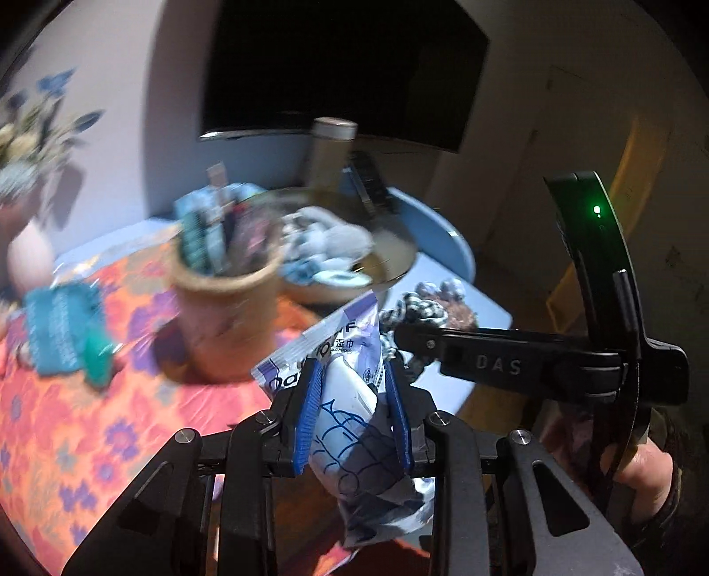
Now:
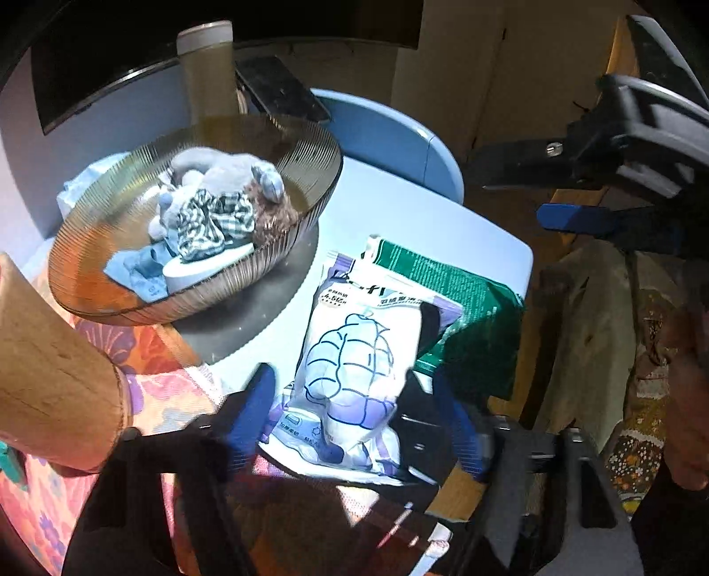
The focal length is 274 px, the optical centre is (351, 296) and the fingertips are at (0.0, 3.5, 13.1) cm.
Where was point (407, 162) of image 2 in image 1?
[441, 253]
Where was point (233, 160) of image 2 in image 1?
[348, 228]
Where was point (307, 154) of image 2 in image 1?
[387, 237]
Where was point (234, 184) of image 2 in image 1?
[352, 246]
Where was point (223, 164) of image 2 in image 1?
[342, 228]
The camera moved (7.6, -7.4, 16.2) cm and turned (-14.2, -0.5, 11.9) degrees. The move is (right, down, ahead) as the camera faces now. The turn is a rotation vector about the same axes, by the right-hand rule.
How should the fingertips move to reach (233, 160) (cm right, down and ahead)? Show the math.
In image 1: (348, 228)
Lens distortion: too large to triangulate
Depth ≈ 20.8 cm
Right of the camera ≈ -10.7 cm
Down from the camera ≈ -12.2 cm
From the fingertips = (right, down, depth) - fingertips = (-10.7, -12.2, 20.8) - (0.0, 3.5, 13.1) = (-10.7, -15.7, 7.7) cm
Between the fingers? no
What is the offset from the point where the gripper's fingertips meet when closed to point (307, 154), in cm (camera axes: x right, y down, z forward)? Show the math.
In image 1: (387, 237)
Lens distortion: too large to triangulate
Depth ≈ 24.1 cm
Right of the camera ≈ -4.4 cm
Down from the camera ≈ -13.9 cm
From the fingertips = (right, down, depth) - fingertips = (-4.4, -13.9, 24.1) - (0.0, 3.5, 13.1) = (-4.4, -17.4, 11.0) cm
Between the fingers? no
